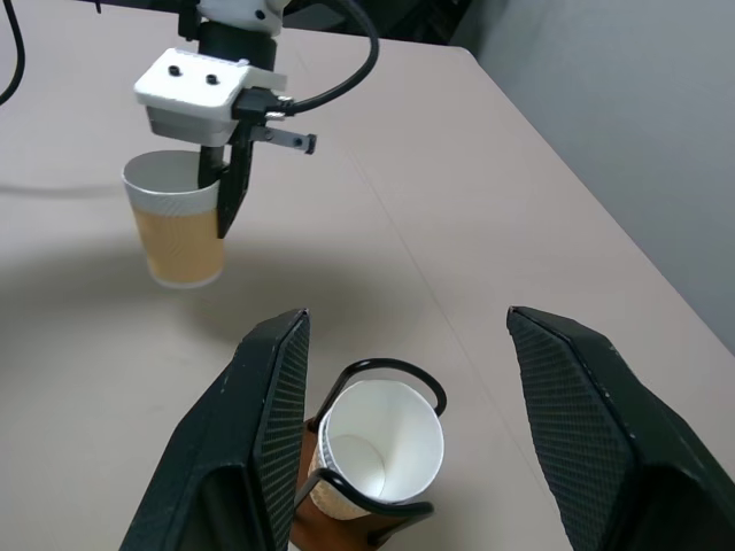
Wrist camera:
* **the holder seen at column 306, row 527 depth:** 310 millimeters
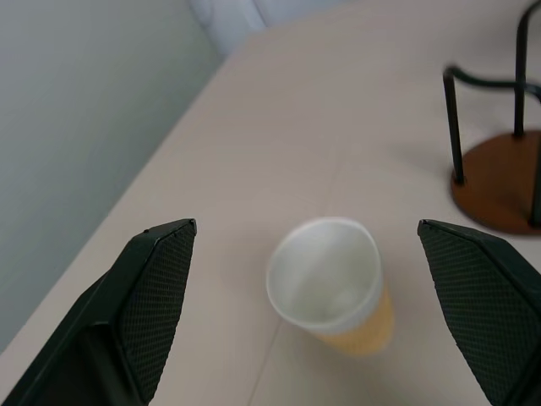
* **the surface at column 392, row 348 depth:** 226 millimeters
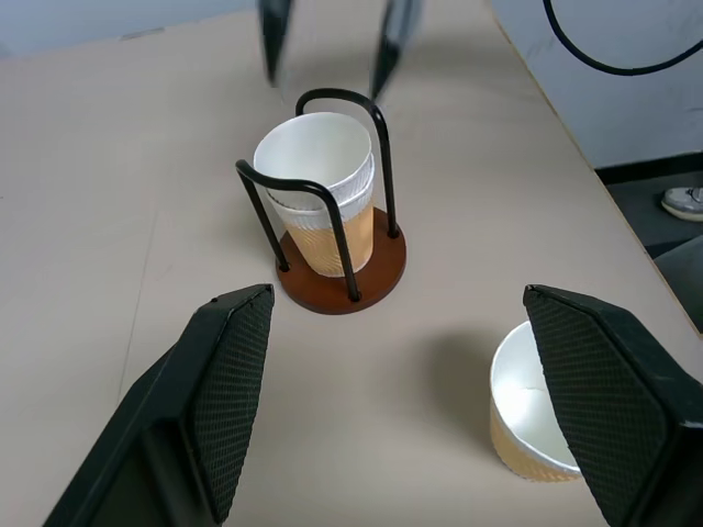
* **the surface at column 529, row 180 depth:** 367 millimeters
